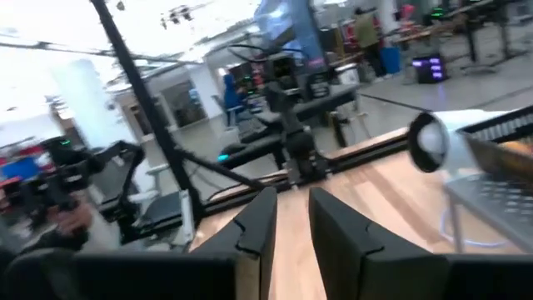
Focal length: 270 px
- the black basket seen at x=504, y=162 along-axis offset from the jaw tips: 14.8 centimeters
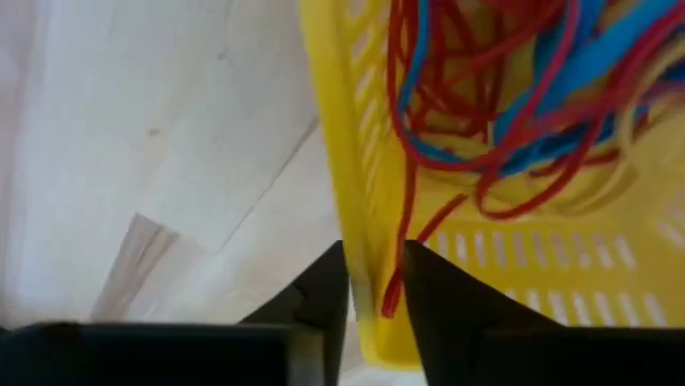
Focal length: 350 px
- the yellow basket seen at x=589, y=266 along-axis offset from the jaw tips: 1.0 centimeters
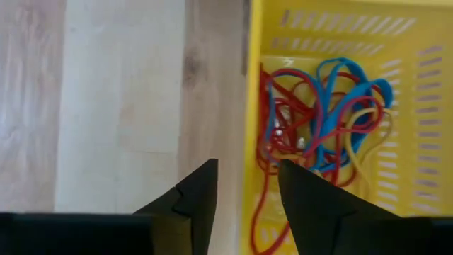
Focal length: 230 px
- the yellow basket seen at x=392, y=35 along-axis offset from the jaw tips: 5.6 centimeters
